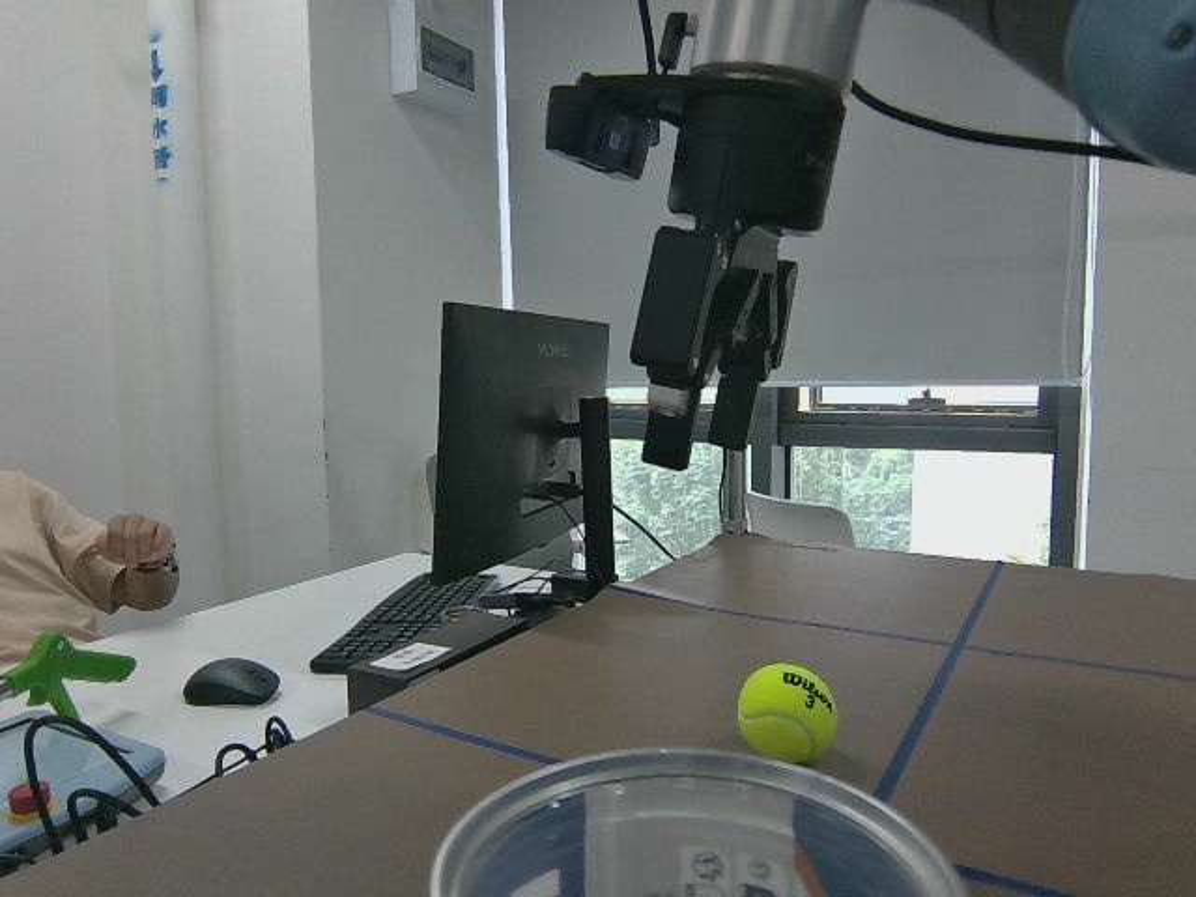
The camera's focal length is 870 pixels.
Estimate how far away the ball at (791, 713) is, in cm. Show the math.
Actual span ≈ 6.6 cm
Endpoints: (739, 713), (836, 713)
Apparent span = 836 - 739 = 97 px
Distance from the camera = focal length * actual span / apparent span = 870 * 6.6 / 97 = 59.2 cm
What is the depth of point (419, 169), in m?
2.523
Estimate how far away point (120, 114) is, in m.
2.352
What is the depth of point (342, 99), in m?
2.244
